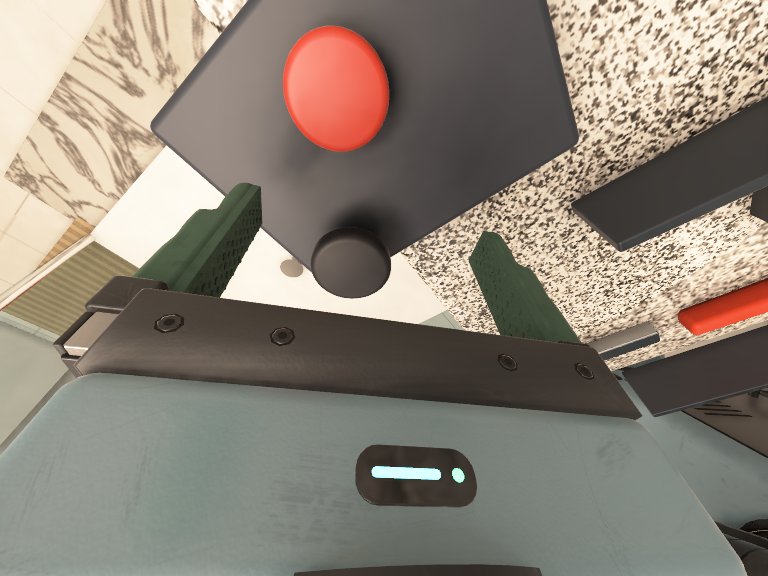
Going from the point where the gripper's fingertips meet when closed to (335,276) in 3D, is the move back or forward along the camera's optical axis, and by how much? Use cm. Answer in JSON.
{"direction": "forward", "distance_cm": 2.5}

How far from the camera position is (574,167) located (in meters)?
0.212

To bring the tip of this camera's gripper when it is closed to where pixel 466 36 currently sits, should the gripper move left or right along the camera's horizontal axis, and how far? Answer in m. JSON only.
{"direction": "right", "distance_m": 0.040}

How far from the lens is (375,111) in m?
0.124

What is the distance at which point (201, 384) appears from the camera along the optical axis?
48 millimetres

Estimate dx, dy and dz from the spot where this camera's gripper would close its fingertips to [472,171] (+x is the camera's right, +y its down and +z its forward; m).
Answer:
(0.054, -0.034, 0.015)

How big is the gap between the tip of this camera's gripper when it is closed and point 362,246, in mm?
16

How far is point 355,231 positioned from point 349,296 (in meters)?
0.044

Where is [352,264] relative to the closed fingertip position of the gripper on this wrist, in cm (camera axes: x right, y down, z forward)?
(-1.4, 1.8, 1.9)

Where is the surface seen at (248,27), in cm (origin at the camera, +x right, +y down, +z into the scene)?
(-5.6, -10.8, 12.2)

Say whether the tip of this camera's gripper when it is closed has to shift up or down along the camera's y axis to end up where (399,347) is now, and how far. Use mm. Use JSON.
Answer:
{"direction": "down", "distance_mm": 44}

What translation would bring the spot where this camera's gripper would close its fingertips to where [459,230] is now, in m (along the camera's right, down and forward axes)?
(0.067, -0.016, 0.093)

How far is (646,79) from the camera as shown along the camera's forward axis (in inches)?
7.03

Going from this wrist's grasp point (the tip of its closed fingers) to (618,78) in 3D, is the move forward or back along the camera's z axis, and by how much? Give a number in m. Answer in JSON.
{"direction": "forward", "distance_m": 0.028}

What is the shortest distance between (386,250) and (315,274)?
0.145 ft

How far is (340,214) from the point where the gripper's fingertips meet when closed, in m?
0.039

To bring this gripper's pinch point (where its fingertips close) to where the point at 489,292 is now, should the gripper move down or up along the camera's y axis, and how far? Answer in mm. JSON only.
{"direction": "down", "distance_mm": 33}

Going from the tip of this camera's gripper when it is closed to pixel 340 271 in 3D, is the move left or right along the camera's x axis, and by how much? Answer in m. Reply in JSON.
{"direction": "left", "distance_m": 0.021}

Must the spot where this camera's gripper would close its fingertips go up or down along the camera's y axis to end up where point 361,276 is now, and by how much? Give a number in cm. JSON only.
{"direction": "down", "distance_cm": 2.4}

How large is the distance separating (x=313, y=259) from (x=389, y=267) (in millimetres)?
44
